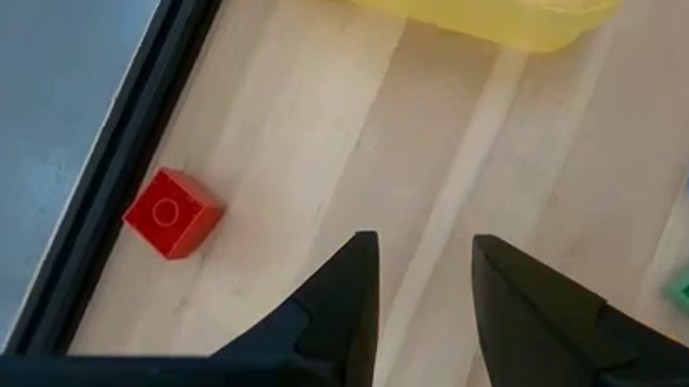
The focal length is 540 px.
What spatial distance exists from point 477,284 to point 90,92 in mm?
1354

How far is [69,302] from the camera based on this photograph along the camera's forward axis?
28.5 centimetres

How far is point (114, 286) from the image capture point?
0.940 feet

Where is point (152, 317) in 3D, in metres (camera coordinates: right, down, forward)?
(-0.097, 0.063, 0.280)

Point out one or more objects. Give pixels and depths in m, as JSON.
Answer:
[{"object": "small red brick", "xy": [170, 212], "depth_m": 0.260}]

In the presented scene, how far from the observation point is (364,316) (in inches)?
3.07

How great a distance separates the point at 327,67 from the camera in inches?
10.59

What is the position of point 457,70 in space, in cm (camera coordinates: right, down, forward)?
(5.4, -5.9, 25.3)

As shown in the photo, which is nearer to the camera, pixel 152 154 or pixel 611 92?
pixel 611 92

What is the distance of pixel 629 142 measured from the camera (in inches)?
9.16

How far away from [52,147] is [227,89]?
118.8 cm

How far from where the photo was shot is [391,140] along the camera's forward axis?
258 mm

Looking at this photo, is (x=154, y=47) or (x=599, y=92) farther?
(x=154, y=47)

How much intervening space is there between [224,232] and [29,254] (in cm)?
121.2

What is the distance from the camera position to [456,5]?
0.708 ft

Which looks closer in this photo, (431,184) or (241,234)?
(431,184)

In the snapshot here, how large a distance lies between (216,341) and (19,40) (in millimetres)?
1386

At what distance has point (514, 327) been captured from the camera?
80 mm
